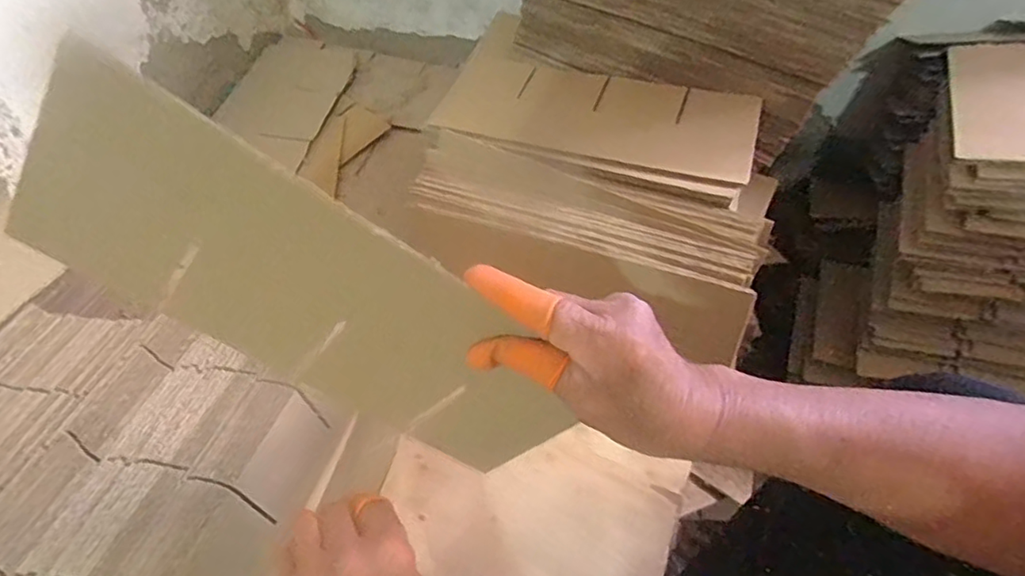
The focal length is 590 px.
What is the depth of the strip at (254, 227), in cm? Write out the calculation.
Endpoints: (41, 100), (572, 425)
Real size ~ 33.7 cm
Size in pixels = sqrt((572 - 41)**2 + (425 - 100)**2) = 623 px
Depth = focal length * real size / size in pixels = 590 * 33.7 / 623 = 31.9 cm
